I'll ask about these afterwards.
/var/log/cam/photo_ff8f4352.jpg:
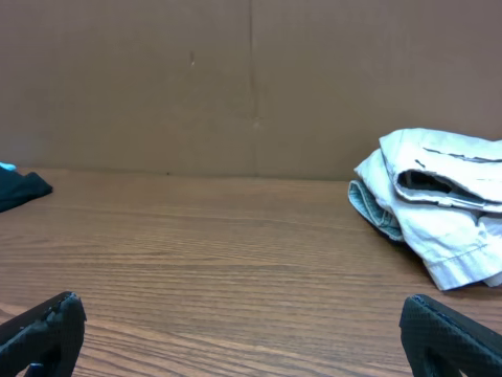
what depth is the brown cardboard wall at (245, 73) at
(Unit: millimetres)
558
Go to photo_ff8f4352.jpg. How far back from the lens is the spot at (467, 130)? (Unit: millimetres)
544
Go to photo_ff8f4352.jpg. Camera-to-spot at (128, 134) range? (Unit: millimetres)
660
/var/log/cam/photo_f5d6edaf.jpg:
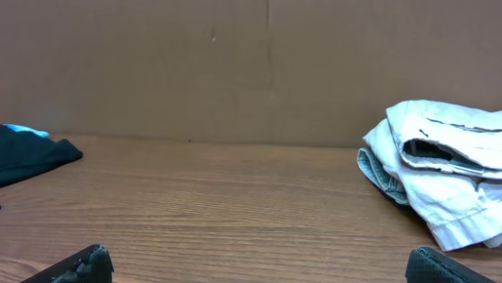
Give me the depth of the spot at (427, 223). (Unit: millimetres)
365
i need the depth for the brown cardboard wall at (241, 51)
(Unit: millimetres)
578
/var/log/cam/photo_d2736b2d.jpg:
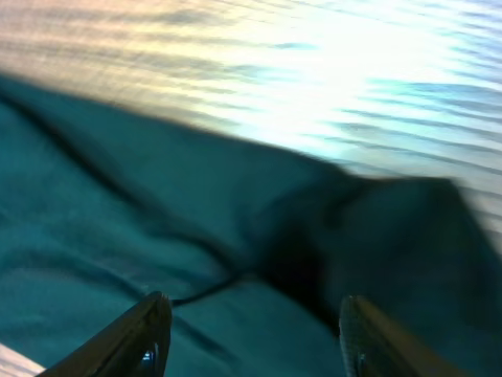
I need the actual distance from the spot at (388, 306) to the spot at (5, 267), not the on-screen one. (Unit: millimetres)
280
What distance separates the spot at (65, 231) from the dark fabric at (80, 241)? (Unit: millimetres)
14
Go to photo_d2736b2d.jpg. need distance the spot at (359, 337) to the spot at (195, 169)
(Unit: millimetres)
148
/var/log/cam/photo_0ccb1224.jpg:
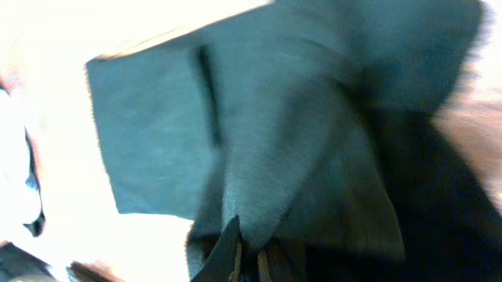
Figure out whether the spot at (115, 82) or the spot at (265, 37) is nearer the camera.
spot at (265, 37)
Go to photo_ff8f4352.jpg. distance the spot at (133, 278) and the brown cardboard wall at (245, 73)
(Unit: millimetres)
361
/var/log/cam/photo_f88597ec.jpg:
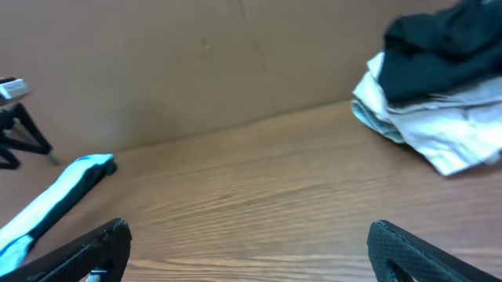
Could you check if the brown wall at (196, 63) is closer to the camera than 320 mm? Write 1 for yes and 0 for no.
0
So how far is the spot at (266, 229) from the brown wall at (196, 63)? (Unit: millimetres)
394
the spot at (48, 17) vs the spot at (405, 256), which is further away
spot at (48, 17)
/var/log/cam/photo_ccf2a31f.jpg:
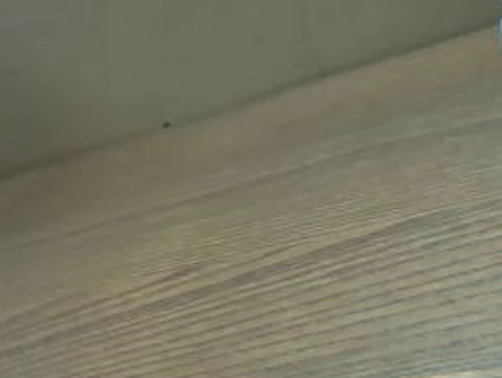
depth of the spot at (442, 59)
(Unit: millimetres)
543
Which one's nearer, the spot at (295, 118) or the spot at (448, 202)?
spot at (448, 202)
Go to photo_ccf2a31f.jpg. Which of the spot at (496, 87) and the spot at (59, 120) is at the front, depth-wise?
spot at (496, 87)
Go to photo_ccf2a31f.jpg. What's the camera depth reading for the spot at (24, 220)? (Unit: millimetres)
635
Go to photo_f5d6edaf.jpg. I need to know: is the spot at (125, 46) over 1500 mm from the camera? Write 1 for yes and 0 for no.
0
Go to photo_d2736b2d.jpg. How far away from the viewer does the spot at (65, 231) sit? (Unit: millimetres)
243
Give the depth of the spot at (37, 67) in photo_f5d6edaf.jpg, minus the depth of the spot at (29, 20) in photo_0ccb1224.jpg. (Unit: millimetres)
341
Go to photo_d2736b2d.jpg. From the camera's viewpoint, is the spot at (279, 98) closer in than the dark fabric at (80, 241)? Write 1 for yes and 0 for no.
1
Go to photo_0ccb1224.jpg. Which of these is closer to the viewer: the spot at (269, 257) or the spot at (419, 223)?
spot at (269, 257)
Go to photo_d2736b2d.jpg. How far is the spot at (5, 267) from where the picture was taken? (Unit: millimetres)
265
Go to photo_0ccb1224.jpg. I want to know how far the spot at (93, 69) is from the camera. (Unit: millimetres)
327
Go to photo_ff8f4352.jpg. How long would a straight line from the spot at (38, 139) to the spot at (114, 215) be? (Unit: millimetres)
330
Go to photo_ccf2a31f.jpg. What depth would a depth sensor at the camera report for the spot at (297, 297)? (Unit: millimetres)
369
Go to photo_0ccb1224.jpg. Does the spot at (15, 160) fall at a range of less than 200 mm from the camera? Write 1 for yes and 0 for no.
0
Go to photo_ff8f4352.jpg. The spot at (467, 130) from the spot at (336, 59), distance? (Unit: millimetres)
240
